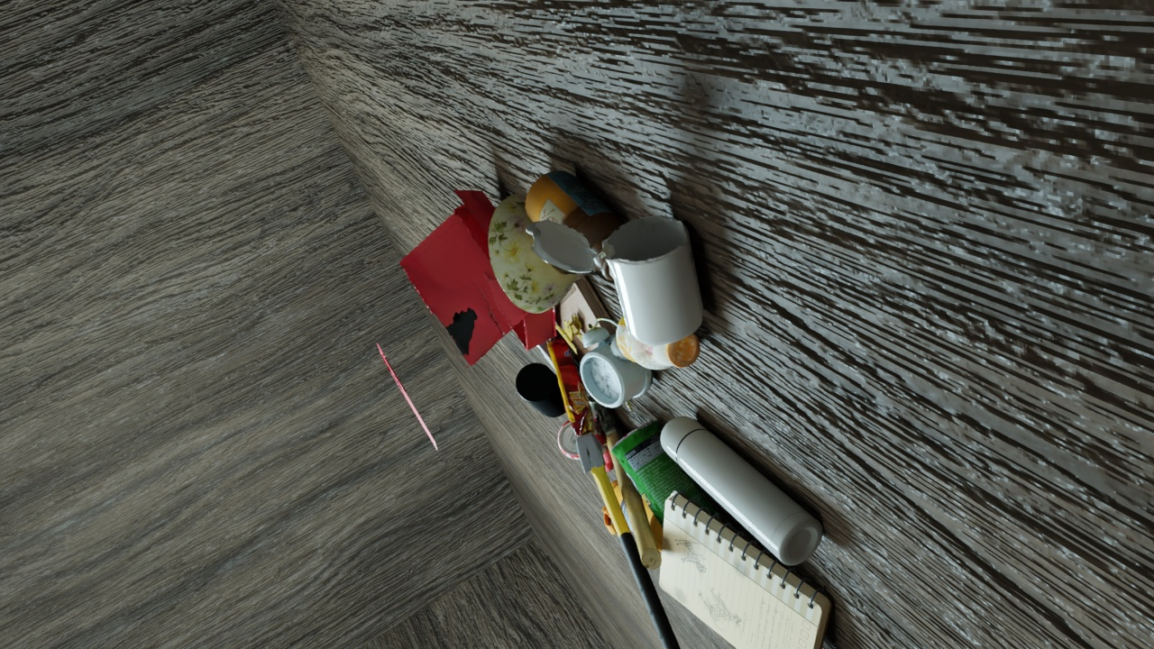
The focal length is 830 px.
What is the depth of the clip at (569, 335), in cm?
112.3
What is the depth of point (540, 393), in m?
1.32
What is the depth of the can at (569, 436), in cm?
130.2
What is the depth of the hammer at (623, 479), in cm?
116.0
